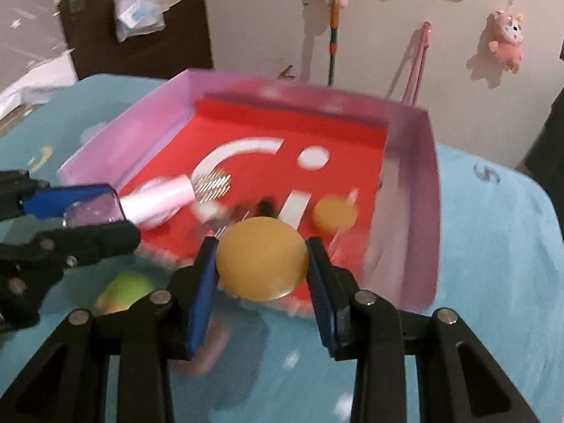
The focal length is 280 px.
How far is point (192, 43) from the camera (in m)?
1.29
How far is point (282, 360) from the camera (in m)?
0.16
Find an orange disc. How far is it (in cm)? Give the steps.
Position in the image: (334, 215)
Edge pixels: (316, 202), (351, 227)
Span in the image = sqrt((351 - 316)^2 + (227 - 202)^2) = 43 px
Real span ≈ 3.7 cm
Depth = focal length * real span / span in the image = 280 * 3.7 / 43 = 24.1 cm
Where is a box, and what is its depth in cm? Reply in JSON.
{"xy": [417, 222], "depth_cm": 21.5}
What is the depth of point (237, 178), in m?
0.30
